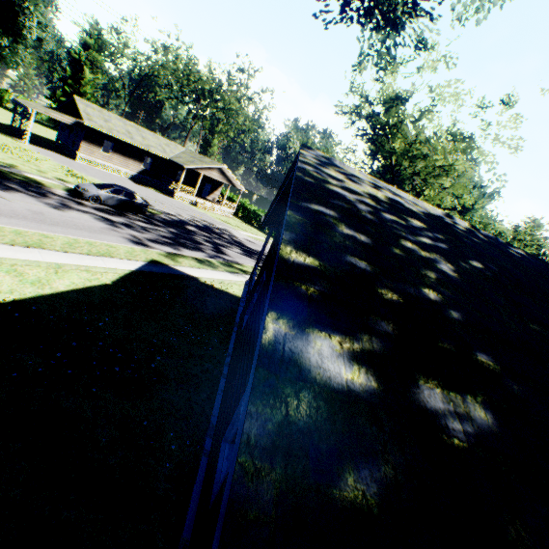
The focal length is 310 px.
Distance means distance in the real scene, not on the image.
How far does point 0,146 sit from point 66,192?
38.3ft

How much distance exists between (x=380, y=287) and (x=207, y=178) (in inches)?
1941

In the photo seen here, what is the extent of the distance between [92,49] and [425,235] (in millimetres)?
73953

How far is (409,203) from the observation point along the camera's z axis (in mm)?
5398

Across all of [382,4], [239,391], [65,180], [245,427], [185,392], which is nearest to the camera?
[245,427]

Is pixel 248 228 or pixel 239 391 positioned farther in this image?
pixel 248 228

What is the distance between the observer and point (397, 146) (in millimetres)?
24972

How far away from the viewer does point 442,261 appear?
11.4 feet

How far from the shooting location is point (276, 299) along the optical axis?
1712mm

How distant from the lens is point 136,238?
61.9 feet

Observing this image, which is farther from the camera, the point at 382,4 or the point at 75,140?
the point at 75,140

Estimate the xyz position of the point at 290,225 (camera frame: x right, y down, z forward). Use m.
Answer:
(0.14, -0.42, 2.57)

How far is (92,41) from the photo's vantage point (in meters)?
54.7

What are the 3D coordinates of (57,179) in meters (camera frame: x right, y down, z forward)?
(-16.77, -7.35, 24.19)

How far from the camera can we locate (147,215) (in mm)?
25645

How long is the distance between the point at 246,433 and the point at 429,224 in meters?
4.63

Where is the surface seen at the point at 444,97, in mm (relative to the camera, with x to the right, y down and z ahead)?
(11174, -11615, 19662)

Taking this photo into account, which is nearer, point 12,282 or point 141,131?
point 12,282

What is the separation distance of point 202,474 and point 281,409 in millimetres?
5082

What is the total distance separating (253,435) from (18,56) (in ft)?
231

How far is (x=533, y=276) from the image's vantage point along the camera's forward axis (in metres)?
4.78

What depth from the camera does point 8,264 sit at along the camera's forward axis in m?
10.6

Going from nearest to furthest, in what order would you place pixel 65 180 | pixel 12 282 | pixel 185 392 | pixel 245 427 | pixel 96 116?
1. pixel 245 427
2. pixel 185 392
3. pixel 12 282
4. pixel 65 180
5. pixel 96 116
